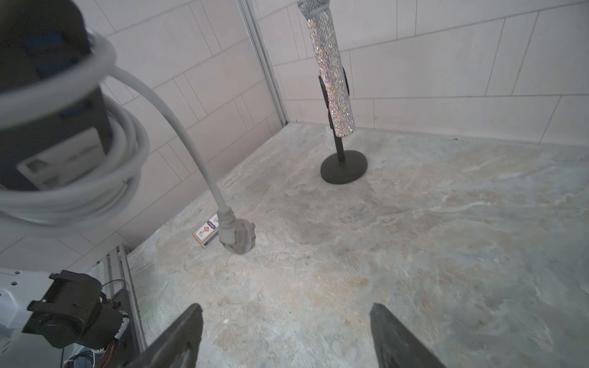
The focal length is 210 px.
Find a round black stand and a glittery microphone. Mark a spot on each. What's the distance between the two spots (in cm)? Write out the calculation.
Round black stand: pixel (338, 173), depth ≈ 50.1 cm
Glittery microphone: pixel (320, 39), depth ≈ 32.5 cm
Offset in the image plane ≈ 19.5 cm
Depth offset = 50.1 - 32.5 = 17.6 cm
Straight-line distance = sqrt(offset in the image plane^2 + depth offset^2) = sqrt(19.5^2 + 17.6^2) = 26.3 cm
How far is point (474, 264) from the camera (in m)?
0.286
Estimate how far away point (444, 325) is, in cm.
25.4
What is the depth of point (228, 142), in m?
0.789
